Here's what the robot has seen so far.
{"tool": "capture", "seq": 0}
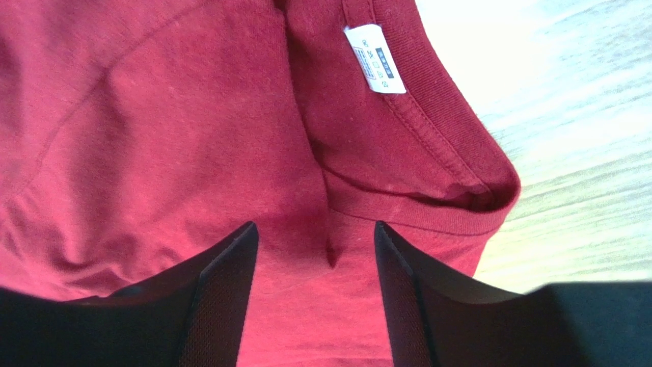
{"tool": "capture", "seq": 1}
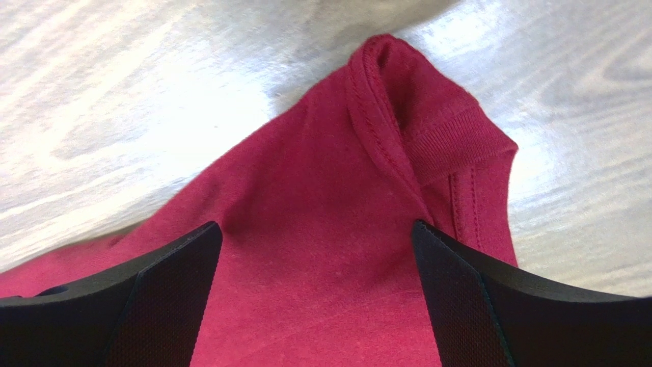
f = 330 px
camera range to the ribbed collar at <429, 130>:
5.1 in.
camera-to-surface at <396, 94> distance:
5.3 in.
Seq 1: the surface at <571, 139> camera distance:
5.3 in.
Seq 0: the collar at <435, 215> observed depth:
6.6 in.
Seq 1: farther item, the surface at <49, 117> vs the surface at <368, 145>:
The surface at <49, 117>.
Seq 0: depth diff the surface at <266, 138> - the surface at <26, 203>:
-1.4 in.
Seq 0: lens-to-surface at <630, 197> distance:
6.5 in.
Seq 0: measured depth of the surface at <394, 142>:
5.9 in.
